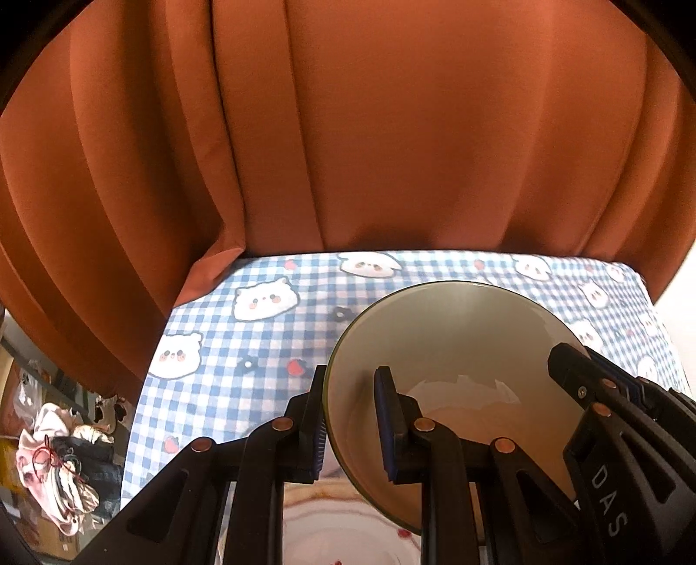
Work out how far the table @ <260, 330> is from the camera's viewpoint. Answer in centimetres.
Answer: 35.4
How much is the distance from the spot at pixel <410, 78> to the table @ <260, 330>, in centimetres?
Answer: 38.8
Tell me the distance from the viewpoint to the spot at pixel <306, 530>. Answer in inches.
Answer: 6.4
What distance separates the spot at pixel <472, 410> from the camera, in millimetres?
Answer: 126
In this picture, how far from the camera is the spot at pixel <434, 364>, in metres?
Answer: 0.136
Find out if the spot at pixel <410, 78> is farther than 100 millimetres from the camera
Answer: Yes.
